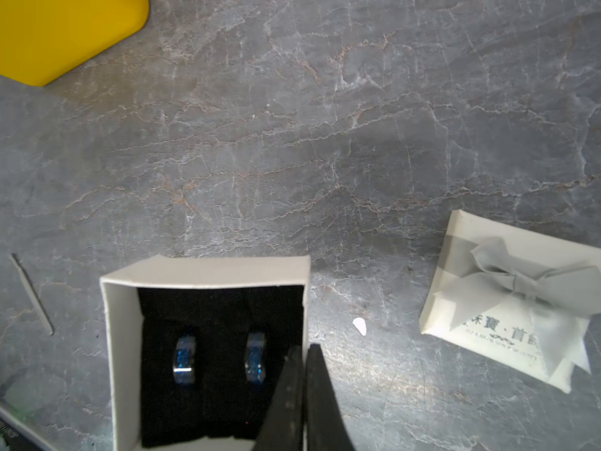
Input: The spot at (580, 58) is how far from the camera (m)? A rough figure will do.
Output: It's roughly 0.15m from the lens.
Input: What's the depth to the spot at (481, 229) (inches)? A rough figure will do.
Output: It's 6in away.
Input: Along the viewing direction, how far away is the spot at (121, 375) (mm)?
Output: That's 96mm.
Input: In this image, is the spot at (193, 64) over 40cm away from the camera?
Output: Nope.
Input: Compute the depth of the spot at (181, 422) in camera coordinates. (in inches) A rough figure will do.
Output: About 4in.
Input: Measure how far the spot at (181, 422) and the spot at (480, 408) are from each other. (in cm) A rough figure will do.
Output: 18cm or so.
